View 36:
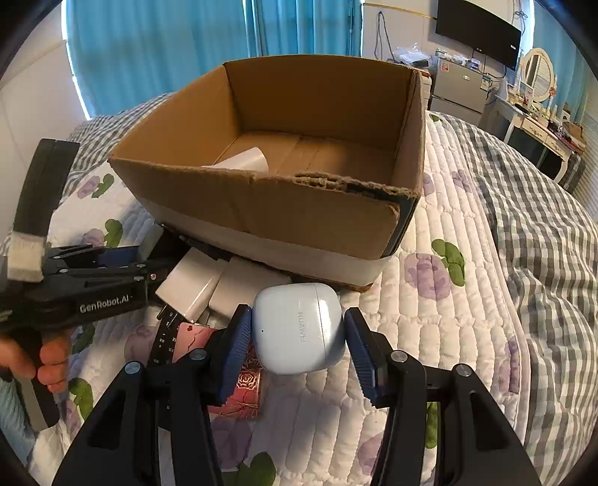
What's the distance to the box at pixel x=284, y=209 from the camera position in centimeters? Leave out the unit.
10.2

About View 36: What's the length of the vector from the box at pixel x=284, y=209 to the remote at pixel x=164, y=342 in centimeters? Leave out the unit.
14.9

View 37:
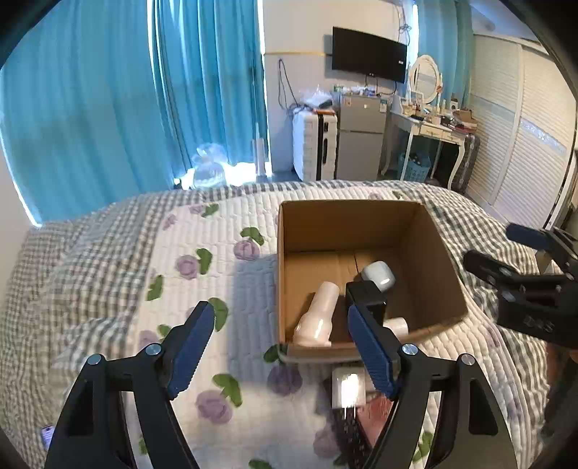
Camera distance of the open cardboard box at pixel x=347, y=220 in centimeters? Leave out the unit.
31.0

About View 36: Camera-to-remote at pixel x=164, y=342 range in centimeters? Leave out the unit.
15.5

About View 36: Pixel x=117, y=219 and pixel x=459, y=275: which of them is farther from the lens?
pixel x=117, y=219

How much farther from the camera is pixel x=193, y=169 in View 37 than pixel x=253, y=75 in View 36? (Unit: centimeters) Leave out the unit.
118.8

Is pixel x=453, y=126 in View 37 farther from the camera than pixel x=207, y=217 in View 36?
yes

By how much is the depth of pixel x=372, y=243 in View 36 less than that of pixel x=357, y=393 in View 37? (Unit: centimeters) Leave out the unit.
10.8

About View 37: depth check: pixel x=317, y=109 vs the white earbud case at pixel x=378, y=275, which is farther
pixel x=317, y=109

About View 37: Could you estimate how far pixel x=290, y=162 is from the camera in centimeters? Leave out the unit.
204.1

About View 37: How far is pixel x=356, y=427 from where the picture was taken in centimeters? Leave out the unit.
19.4

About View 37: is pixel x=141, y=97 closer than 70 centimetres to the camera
no

